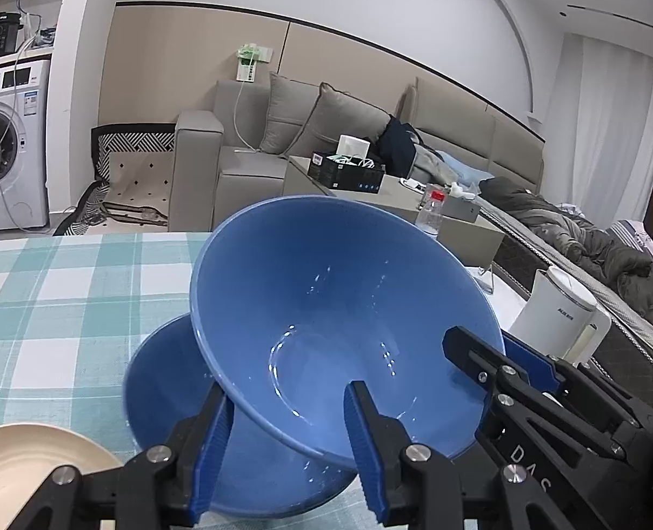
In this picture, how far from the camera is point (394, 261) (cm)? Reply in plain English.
From the lens, point (394, 261) is about 22.1 centimetres away.
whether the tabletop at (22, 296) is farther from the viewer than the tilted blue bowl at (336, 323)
Yes
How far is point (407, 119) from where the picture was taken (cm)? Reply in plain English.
From the lens, point (407, 119) is about 208.1 centimetres away.
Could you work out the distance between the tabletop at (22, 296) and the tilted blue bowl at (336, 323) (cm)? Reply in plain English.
Between the tabletop at (22, 296) and the tilted blue bowl at (336, 323), the distance is 40.9 centimetres.
